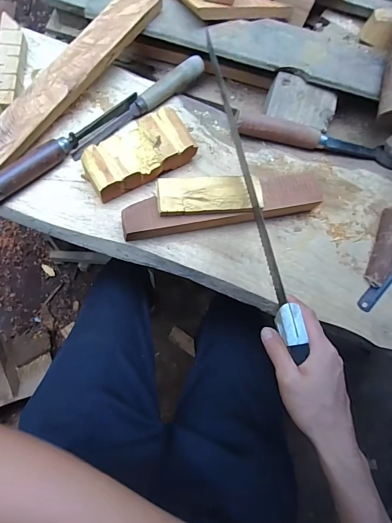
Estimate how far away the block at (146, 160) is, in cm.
47.8
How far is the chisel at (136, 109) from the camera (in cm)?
51.1
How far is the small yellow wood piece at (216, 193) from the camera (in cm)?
44.1
